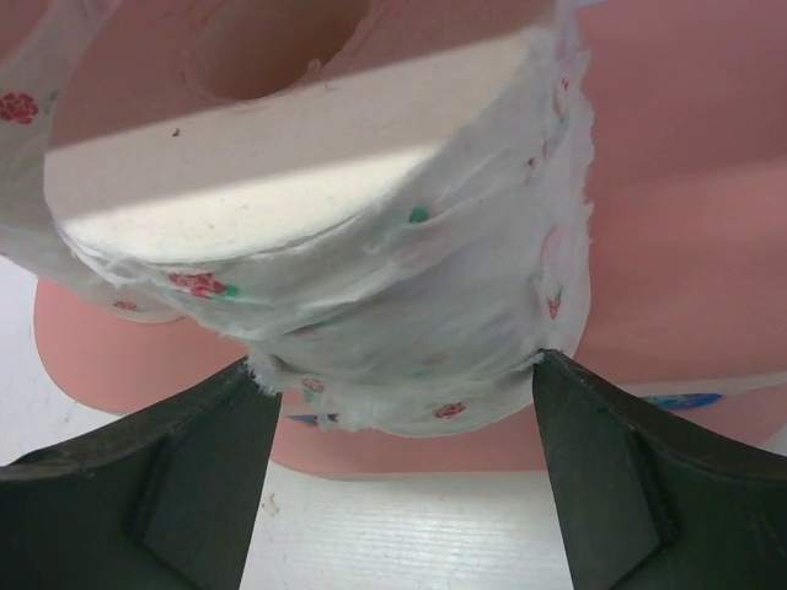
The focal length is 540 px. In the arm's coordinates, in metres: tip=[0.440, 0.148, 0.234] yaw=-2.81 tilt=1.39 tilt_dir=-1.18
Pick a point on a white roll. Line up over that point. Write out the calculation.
White roll: pixel (319, 184)
Spot straight below the gripper: (407, 359)
Error right in the picture ~ 0.012 m (measured parallel to the ground, though from here the point appears left of the landing spot)
Error up in the picture ~ -0.003 m
Picture right, in the arm's axes = (cos(yaw), sin(yaw)) = (cos(-2.81), sin(-2.81)) = (-0.946, -0.326)
Picture up, in the arm's axes = (-sin(yaw), cos(yaw)) = (0.326, -0.946)
Move = error right * picture right + error up * picture up = 0.012 * (-0.946, -0.326) + (-0.003) * (0.326, -0.946) = (-0.012, -0.001) m
New position = tip + move = (0.440, 0.148) + (-0.012, -0.001) = (0.428, 0.147) m
Distance to move = sqrt((-0.012)**2 + (-0.001)**2) = 0.012 m
Lined up to begin with (within 0.02 m)? 0.012 < 0.02, so yes
